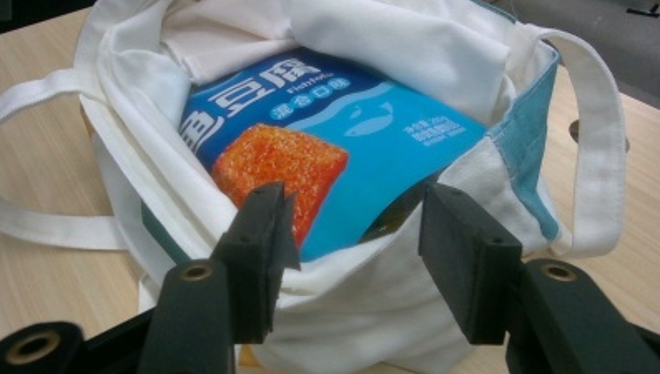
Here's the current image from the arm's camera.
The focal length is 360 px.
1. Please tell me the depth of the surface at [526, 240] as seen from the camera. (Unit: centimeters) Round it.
16 centimeters
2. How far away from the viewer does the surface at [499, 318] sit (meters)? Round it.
0.07 meters
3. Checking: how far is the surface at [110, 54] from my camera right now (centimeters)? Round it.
23 centimeters
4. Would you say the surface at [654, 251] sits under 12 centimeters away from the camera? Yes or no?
No
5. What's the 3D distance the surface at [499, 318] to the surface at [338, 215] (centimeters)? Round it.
10 centimeters
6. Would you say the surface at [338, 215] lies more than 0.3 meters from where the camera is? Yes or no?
No
